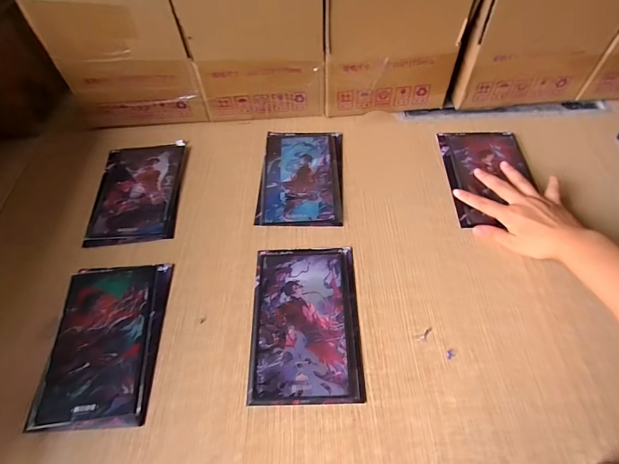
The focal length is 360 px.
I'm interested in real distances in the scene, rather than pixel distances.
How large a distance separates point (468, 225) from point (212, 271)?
0.346 meters

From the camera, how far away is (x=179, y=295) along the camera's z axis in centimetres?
44.7

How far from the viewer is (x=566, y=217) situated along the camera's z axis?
0.426 m

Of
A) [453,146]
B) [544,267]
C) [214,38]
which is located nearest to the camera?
[544,267]

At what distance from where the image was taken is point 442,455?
0.342m

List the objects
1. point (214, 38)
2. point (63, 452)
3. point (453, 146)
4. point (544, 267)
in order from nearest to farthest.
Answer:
point (63, 452), point (544, 267), point (214, 38), point (453, 146)

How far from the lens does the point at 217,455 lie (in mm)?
351

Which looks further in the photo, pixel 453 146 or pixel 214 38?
pixel 453 146

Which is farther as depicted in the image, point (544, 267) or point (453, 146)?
point (453, 146)

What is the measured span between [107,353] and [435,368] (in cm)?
36.8

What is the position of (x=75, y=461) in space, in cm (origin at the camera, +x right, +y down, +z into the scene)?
(-23.5, 23.0, 35.6)

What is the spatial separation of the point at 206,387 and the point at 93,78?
48.5cm

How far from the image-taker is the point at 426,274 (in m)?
0.447

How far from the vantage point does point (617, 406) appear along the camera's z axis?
0.358 metres

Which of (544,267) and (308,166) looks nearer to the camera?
(544,267)

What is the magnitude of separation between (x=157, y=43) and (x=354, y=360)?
0.504 m

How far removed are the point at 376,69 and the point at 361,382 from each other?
446mm

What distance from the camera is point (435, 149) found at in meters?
0.567

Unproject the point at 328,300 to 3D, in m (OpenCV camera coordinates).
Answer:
(0.023, 0.082, 0.428)

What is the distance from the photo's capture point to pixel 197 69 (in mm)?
541

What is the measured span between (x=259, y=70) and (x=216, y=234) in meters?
0.265

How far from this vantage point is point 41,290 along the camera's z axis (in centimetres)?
45.5

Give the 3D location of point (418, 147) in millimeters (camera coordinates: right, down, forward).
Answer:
(176, -137, 574)
